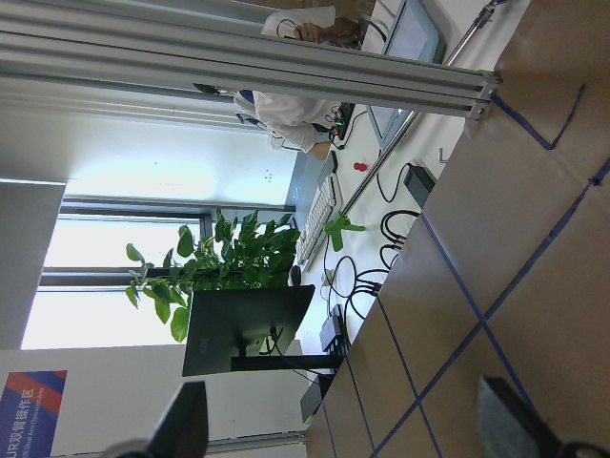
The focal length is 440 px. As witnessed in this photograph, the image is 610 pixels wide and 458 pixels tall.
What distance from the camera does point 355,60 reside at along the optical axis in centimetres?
55.7

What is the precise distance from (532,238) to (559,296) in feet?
0.263

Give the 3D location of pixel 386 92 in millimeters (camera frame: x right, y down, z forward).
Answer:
(102, -179, 587)

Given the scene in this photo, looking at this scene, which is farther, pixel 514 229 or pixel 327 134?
pixel 327 134

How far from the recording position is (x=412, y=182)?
0.930 metres

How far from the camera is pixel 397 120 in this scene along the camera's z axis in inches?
38.27

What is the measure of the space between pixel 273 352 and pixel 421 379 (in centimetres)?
68.1

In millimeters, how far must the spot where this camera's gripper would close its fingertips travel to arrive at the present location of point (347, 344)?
1138

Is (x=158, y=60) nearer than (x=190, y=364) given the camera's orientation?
Yes

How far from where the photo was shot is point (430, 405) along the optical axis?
30.18 inches

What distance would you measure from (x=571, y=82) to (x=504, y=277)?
0.257m

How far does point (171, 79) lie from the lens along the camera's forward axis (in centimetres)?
52.9

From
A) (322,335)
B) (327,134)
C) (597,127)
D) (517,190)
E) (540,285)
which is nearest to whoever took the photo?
(597,127)

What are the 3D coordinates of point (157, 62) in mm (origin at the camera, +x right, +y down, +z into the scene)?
(-176, -190, 509)

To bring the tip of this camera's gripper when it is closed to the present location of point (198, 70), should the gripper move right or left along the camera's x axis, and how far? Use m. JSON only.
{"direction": "left", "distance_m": 0.143}

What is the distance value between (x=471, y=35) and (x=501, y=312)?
0.469m

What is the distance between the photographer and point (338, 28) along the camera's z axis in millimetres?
1513

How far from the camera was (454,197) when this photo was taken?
2.352 ft

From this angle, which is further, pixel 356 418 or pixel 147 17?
pixel 356 418

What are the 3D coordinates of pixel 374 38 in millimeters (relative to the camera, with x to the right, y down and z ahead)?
(170, -501, 1175)

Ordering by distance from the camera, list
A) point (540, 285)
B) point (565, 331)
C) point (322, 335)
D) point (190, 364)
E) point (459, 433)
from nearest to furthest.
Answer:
point (565, 331) < point (540, 285) < point (459, 433) < point (190, 364) < point (322, 335)

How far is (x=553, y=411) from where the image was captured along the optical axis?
1.710ft

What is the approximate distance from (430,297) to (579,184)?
0.339 meters

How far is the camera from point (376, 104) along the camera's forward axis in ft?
1.960

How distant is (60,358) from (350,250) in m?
2.128

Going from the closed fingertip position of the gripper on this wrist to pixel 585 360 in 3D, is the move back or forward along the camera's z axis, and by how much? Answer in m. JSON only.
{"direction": "forward", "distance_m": 0.323}

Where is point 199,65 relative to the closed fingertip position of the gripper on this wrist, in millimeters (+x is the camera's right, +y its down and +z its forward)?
(-141, -250, 360)
